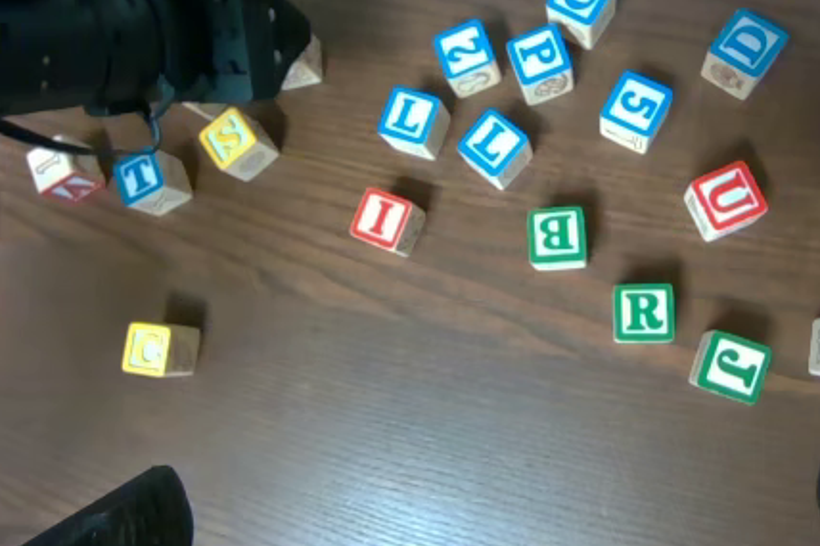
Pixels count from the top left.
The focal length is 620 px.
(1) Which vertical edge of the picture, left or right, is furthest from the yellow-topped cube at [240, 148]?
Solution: Right.
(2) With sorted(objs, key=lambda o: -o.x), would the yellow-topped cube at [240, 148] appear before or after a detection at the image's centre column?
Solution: After.
